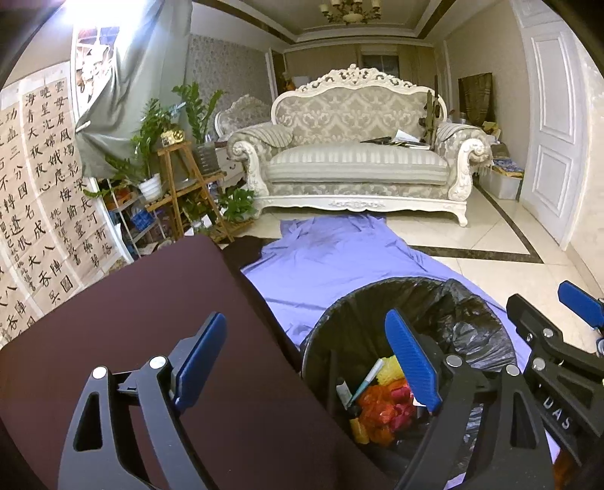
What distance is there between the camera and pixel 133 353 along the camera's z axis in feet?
0.572

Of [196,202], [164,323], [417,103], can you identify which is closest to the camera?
[164,323]

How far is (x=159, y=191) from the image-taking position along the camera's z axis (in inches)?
43.85

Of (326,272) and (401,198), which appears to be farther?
(401,198)

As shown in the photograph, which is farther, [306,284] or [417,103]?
[417,103]

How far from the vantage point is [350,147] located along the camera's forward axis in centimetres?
142.8

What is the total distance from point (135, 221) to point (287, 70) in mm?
4928

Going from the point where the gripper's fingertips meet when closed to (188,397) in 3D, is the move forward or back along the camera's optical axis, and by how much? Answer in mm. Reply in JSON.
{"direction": "back", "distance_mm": 69}

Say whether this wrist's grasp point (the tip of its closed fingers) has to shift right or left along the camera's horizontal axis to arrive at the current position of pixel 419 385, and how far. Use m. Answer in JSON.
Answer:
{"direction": "right", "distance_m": 0.043}

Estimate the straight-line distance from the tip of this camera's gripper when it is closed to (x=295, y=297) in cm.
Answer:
94.5

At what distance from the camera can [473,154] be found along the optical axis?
108.1 cm

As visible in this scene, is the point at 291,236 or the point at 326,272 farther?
the point at 291,236

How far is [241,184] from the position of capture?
258.1 cm

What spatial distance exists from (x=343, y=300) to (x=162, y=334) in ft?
0.726

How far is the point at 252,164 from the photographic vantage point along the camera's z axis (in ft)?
5.079

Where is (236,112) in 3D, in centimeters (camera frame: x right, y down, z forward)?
(-99.3, -204.4, 278.5)

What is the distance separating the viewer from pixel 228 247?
1494mm

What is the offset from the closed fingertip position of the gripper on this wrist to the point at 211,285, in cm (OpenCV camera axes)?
(-10.8, 0.2, 12.3)

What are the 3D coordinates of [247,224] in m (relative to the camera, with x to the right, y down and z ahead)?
(-0.416, -0.212, 1.623)

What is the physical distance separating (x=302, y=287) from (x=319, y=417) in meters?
0.985

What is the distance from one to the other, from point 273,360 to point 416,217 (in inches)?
63.55

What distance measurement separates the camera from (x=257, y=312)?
22.0cm

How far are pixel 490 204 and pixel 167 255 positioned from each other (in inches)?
92.55

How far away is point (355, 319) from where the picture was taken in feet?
1.013

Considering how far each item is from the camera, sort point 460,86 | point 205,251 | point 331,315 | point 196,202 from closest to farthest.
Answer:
point 331,315 < point 205,251 < point 196,202 < point 460,86

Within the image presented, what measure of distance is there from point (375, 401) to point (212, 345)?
0.289 meters

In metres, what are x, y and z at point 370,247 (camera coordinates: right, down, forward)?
(0.376, -0.037, 1.293)
